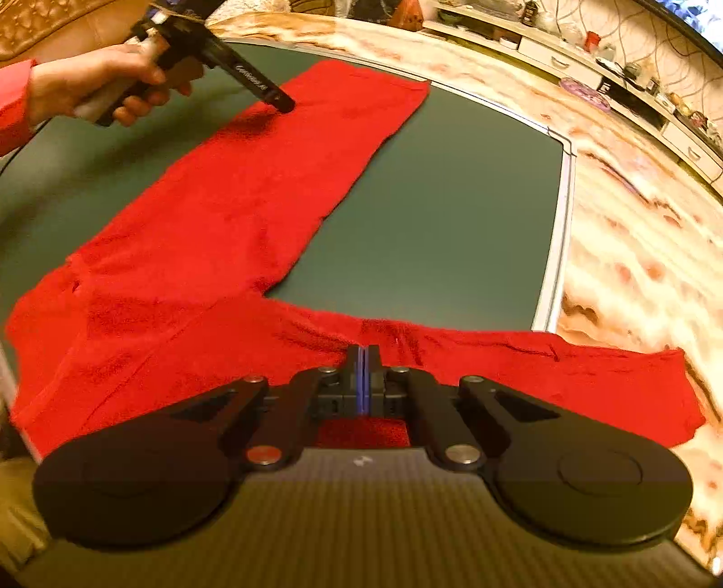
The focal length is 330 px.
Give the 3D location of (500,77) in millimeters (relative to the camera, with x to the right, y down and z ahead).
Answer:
(246, -367, 501)

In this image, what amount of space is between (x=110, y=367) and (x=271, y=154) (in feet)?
0.748

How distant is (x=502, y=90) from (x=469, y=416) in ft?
1.812

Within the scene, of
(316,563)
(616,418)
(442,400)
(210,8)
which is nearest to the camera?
(316,563)

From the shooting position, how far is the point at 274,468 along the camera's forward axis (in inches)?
2.04

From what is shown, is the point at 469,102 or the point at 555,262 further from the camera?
the point at 469,102

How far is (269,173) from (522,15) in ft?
6.695

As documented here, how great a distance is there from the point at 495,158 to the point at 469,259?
15.2 cm

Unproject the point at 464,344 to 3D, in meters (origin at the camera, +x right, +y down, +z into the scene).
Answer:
(0.063, 0.041, 0.205)

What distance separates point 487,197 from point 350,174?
12.7cm

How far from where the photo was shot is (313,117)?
0.333 meters

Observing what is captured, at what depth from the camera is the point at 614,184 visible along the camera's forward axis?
0.366 meters

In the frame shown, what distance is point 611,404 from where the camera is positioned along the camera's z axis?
19.6cm

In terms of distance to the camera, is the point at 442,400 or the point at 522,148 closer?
the point at 442,400

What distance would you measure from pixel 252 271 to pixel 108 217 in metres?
0.178

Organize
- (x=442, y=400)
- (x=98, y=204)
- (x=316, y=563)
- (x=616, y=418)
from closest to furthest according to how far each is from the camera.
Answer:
(x=316, y=563) < (x=442, y=400) < (x=616, y=418) < (x=98, y=204)

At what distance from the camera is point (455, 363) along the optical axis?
197mm

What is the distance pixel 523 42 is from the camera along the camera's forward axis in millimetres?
1351

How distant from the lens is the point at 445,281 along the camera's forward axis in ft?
0.793

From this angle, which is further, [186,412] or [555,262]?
[555,262]

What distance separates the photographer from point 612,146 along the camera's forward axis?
0.430 metres

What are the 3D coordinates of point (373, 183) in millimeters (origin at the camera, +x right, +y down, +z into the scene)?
(8, -84, 291)

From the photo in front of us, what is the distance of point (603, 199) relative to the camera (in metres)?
0.341
